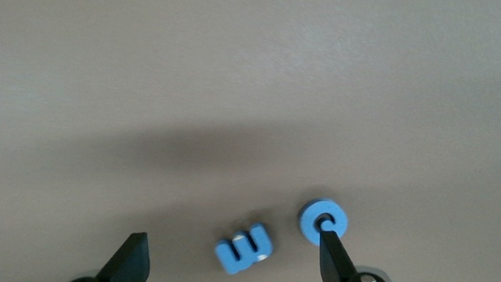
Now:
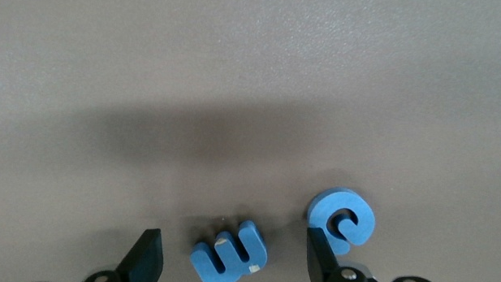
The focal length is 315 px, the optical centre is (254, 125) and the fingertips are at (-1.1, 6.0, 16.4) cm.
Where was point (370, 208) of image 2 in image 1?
[344, 213]
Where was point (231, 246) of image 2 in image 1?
[244, 241]
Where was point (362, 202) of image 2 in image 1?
[338, 208]
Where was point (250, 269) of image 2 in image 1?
[259, 257]
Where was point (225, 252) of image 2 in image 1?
[240, 245]
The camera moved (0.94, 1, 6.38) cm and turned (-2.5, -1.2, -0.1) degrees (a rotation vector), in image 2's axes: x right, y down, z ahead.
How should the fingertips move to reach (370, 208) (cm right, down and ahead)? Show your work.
In image 1: (344, 213)
Lens distortion: small
Without the rotation = (344, 213) rotated by (2.5, 1.2, 0.1) degrees = (350, 199)
Disparity in x = 350 − 370 = -20 px
Pixels from centre = 350 − 254 = 96 px
Depth = (focal length × move right − pixels from centre × move ahead) ÷ disparity = (315 × 0.94 − 96 × 6.38) ÷ (-20) = (296.1 − 612.48) ÷ (-20) = -316.38 ÷ (-20) = 15.8 cm
Right of the camera = (x − centre x) × depth ÷ focal length = (370 − 254) × 15.8 ÷ 315 = 5.8 cm
Down from the camera = (y − centre y) × depth ÷ focal length = (208 − 125) × 15.8 ÷ 315 = 4.2 cm
From the fingertips = (right, down, depth) − fingertips = (5.8, 4.2, 15.8) − (-1.1, 6.0, 16.4) = (6.9, -1.8, -0.6) cm
Between the fingers? no
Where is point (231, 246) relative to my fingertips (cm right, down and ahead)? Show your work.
In image 1: (244, 241)
Lens distortion: small
Without the rotation = (244, 241) rotated by (2.5, 1.2, 0.1) degrees = (251, 226)
Disparity in x = 251 − 231 = 20 px
Pixels from centre = 251 − 254 = -3 px
Depth = (focal length × move right − pixels from centre × move ahead) ÷ disparity = (315 × 0.94 − (-3) × 6.38) ÷ 20 = (296.1 − (-19.14)) ÷ 20 = 315.24 ÷ 20 = 15.8 cm
Right of the camera = (x − centre x) × depth ÷ focal length = (231 − 254) × 15.8 ÷ 315 = -1.2 cm
Down from the camera = (y − centre y) × depth ÷ focal length = (246 − 125) × 15.8 ÷ 315 = 6.1 cm
From the fingertips = (right, down, depth) − fingertips = (-1.2, 6.1, 15.8) − (-1.1, 6.0, 16.4) = (-0.1, 0.1, -0.6) cm
Between the fingers? yes
